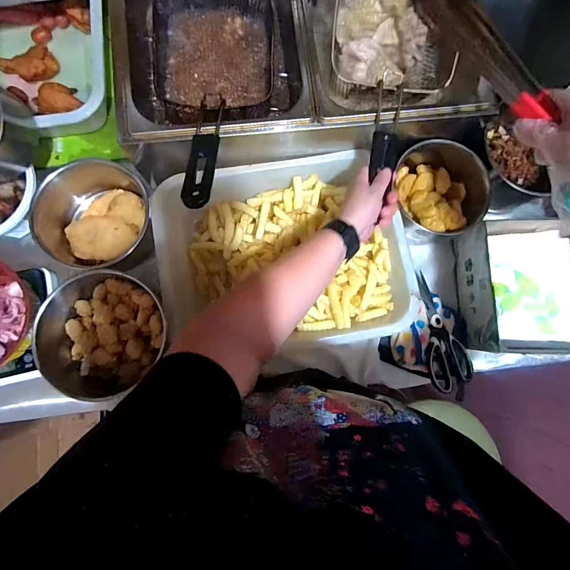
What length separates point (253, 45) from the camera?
1.874ft

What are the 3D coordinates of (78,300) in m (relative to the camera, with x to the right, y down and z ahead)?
(-0.321, 0.024, 0.524)

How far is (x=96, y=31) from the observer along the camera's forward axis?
1.823 feet

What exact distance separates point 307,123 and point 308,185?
0.336 ft

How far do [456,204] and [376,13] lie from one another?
0.33 m

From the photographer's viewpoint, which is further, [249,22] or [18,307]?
[249,22]

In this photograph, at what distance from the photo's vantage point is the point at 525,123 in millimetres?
371

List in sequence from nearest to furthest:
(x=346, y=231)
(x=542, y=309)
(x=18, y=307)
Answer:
(x=346, y=231), (x=18, y=307), (x=542, y=309)

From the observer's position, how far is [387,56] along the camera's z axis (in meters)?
0.55

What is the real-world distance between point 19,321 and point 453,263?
2.390 ft

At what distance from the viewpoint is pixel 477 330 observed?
552 millimetres

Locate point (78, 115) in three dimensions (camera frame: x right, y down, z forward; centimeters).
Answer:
(-32.9, -27.1, 53.9)

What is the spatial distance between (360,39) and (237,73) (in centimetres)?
20.7

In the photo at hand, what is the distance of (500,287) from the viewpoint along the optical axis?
0.58 metres

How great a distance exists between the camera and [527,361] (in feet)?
1.99

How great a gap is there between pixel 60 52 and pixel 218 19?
1.015 feet

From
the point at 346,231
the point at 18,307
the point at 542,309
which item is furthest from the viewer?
the point at 542,309

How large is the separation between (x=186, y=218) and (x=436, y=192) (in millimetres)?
425

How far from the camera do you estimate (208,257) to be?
0.59m

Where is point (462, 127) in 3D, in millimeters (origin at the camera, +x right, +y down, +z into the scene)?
(293, -259, 558)

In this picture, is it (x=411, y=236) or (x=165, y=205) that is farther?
(x=411, y=236)

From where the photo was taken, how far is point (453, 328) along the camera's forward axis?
1.926 ft

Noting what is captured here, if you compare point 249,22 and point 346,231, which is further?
point 249,22
